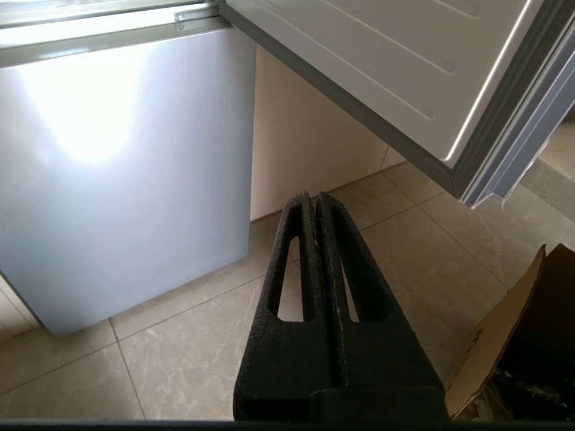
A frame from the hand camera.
<question>How far away from the viewer does the cardboard box @ <573, 335> sit? (in inches) Answer in a sentence.</question>
<answer>The camera sees the cardboard box @ <573, 335> at a depth of 40.2 inches.</answer>
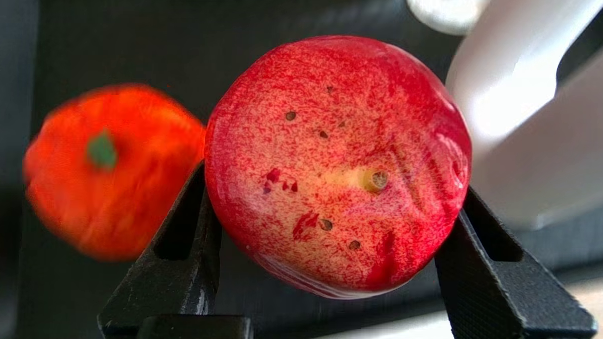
<question>How far away from the viewer does the green stem @ <110, 166> sit? (in inches) Answer in a sentence.</question>
<answer>The camera sees the green stem @ <110, 166> at a depth of 5.5 inches.</answer>
